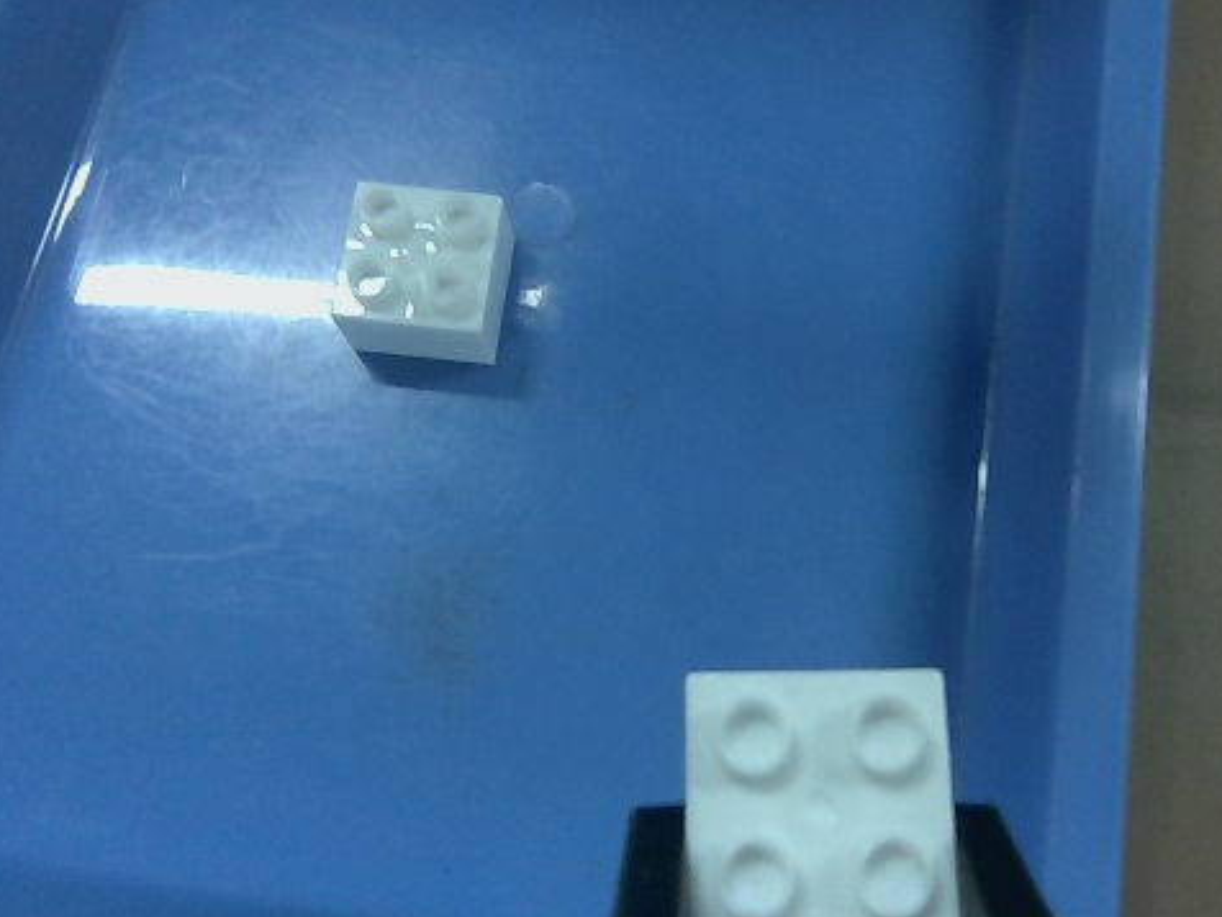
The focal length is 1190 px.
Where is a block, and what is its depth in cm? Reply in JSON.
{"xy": [820, 810], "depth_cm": 13.9}
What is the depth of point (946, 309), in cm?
27.3
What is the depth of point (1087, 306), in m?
0.24
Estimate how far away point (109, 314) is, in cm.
26.4
